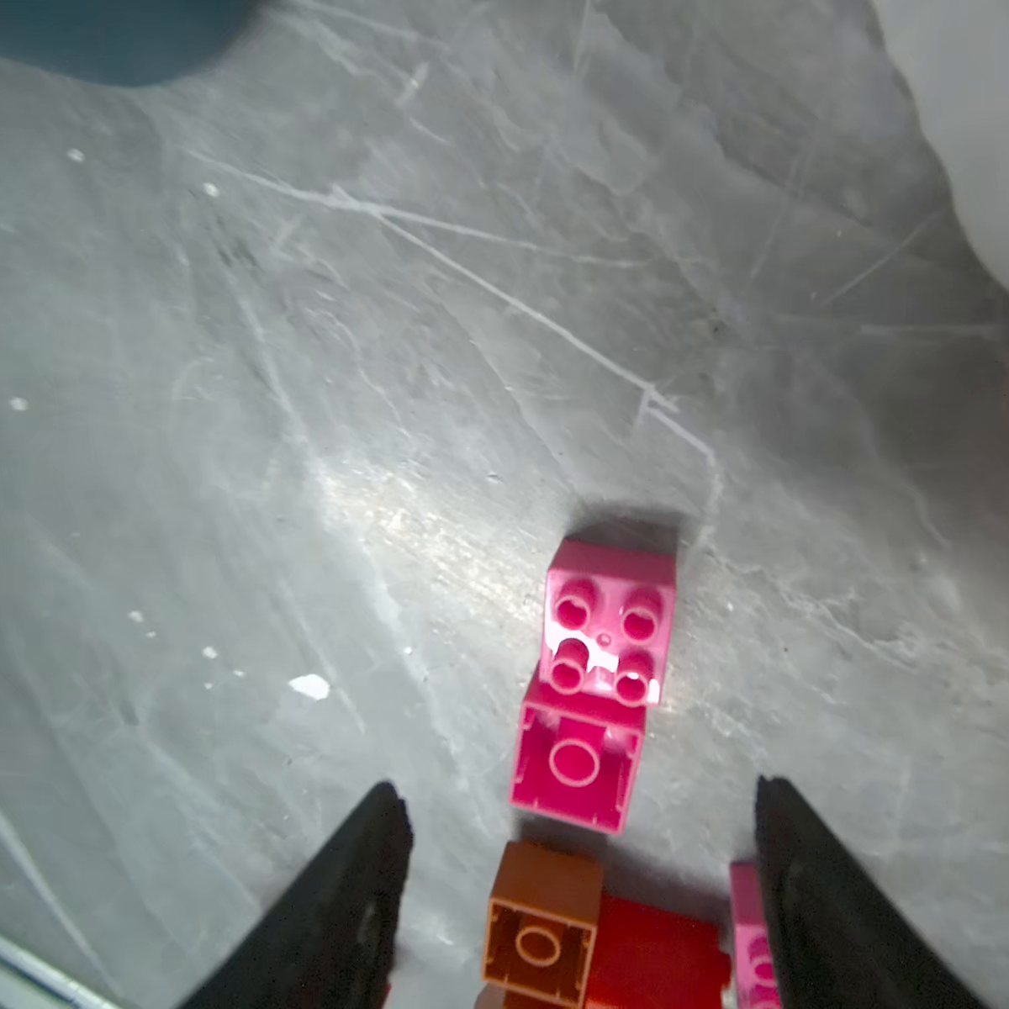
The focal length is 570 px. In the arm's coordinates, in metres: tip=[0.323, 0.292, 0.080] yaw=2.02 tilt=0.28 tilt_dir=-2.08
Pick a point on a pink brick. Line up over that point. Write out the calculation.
Pink brick: pixel (578, 747)
Where the gripper would land: (610, 664)
Offset right in the picture ≈ -0.008 m
Offset up in the picture ≈ -0.026 m
Picture right, in the arm's axes = (cos(yaw), sin(yaw)) = (cos(2.02), sin(2.02)) = (-0.434, 0.901)
Picture up, in the arm's axes = (-sin(yaw), cos(yaw)) = (-0.901, -0.434)
Move = offset right × picture right + offset up × picture up = -0.008 × (-0.434, 0.901) + (-0.026) × (-0.901, -0.434) = (0.027, 0.004) m
Goal = tip + move = (0.323, 0.292) + (0.027, 0.004) = (0.350, 0.296) m
Length of the move = √(0.027² + 0.004²) = 0.027 m
Lined up already (within 0.02 m)? 0.027 ≥ 0.02, so no
